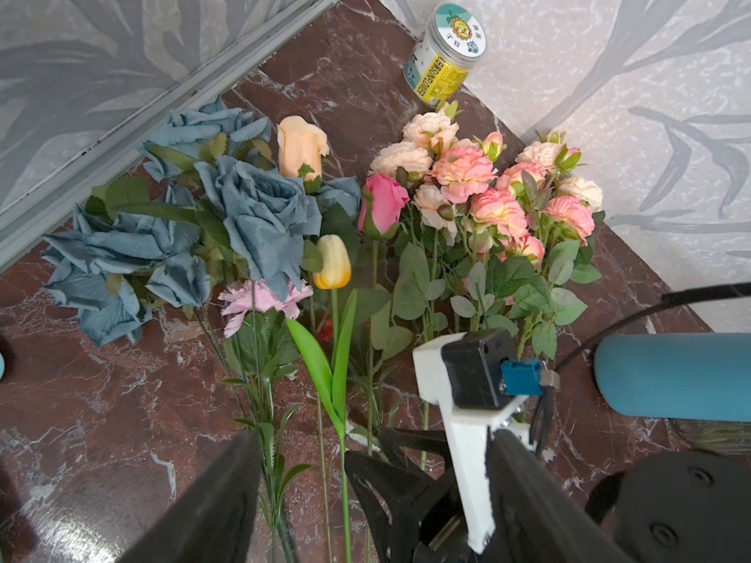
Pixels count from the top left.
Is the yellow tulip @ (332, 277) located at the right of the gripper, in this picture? no
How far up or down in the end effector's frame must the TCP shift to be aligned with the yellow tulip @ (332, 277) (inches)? down: 2.4 in
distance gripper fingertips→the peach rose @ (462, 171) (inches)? 12.4 in
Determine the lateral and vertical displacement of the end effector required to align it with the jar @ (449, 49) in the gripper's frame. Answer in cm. right: 9.4 cm; up: 10.7 cm
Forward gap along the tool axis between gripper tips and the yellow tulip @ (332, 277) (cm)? 19.2 cm
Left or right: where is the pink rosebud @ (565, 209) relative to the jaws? right
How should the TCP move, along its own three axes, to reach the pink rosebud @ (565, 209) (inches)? right: 9.6 in; down: 2.4 in; forward: 13.8 in
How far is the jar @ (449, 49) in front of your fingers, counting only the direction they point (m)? 0.424 m
